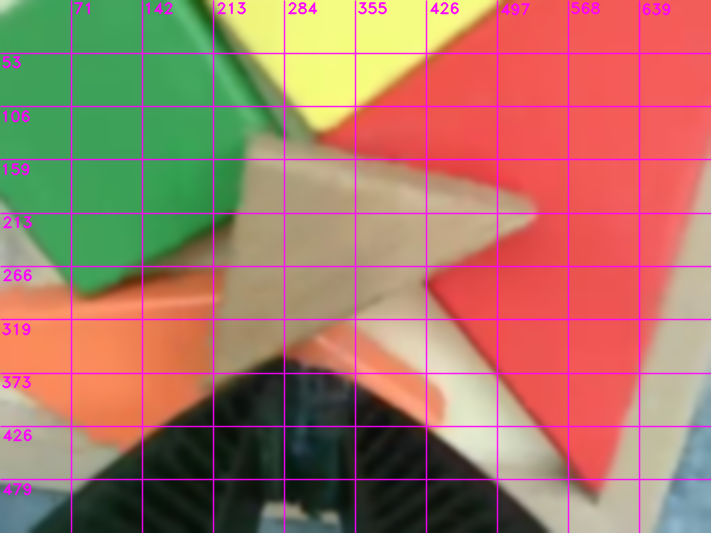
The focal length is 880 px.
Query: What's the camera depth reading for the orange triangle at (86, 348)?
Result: 12 centimetres.
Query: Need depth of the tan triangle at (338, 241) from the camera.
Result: 10 centimetres.
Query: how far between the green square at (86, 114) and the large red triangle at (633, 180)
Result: 7 centimetres.
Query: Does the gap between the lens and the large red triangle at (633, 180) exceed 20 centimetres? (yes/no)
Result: No.
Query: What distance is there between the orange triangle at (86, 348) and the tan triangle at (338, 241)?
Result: 5 centimetres.
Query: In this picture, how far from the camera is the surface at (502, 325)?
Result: 12 centimetres.
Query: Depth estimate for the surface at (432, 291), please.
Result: 12 centimetres.
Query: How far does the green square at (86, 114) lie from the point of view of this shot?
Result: 11 centimetres.
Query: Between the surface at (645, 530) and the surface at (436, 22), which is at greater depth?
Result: The surface at (645, 530).
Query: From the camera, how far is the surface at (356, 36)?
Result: 10 centimetres.
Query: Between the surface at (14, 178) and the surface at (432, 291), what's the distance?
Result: 6 centimetres.
